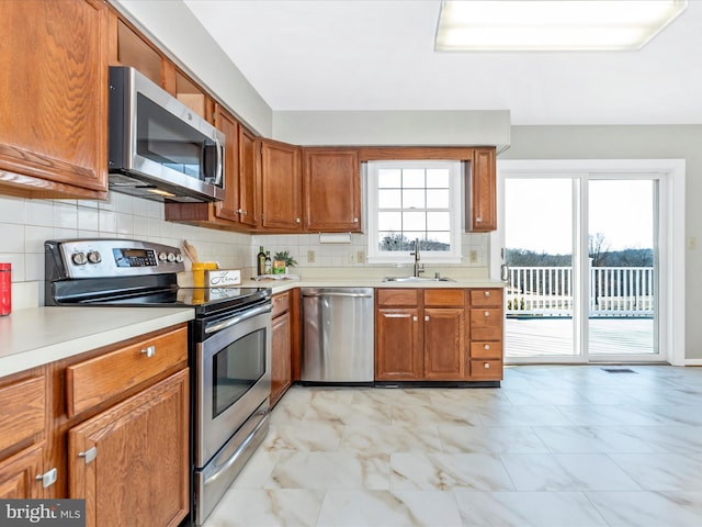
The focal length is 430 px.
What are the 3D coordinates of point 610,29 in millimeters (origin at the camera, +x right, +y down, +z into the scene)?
(1379, -1245, 2264)

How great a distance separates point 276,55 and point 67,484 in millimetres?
2567

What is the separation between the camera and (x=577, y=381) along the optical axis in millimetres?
3619

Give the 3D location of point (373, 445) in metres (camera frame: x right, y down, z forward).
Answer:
(0.13, 1.03, 2.40)

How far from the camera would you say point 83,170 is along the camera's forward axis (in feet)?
4.91

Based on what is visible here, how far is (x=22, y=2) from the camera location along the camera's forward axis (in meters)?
1.24

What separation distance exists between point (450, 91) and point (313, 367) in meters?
2.45

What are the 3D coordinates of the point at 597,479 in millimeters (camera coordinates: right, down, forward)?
(1167, 1021, 2018)

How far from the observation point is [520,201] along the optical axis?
4.27 metres

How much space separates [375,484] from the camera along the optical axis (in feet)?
6.52

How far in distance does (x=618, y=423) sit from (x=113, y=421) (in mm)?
2857

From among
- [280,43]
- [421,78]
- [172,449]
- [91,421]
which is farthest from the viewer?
[421,78]

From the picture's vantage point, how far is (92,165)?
1.54 metres

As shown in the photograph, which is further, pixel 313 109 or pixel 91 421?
pixel 313 109

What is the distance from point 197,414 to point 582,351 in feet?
12.8

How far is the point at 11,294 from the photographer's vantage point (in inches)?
60.3

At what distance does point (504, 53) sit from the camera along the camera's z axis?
8.80 feet

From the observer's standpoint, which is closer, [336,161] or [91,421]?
[91,421]

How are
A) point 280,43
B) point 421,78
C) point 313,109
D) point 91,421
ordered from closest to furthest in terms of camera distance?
point 91,421
point 280,43
point 421,78
point 313,109

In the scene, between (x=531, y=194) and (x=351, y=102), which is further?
(x=531, y=194)

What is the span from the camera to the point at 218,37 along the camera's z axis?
2.52 metres

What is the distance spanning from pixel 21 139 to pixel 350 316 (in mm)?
2524

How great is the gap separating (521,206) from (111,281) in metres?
3.68
